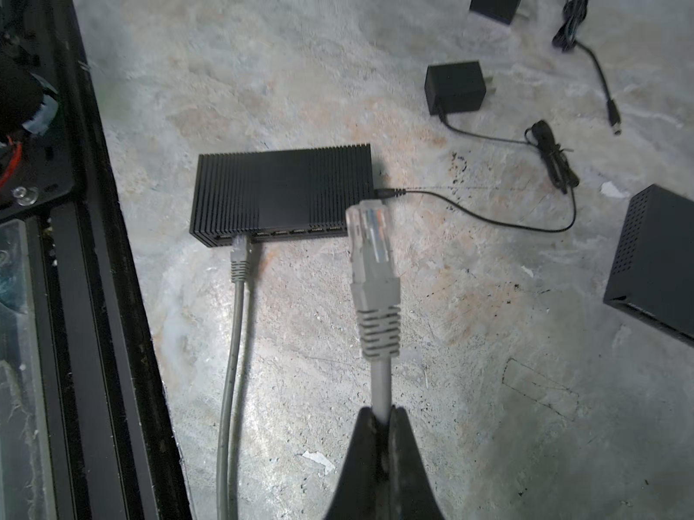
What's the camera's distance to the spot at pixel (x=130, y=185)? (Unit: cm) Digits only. 28.5
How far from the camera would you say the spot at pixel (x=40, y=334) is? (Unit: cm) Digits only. 24.9
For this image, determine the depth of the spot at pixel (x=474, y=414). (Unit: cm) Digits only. 20.0
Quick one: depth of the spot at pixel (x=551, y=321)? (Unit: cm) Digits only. 21.1
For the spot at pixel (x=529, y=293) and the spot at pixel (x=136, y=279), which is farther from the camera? spot at pixel (x=136, y=279)
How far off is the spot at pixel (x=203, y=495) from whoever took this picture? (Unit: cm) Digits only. 20.7
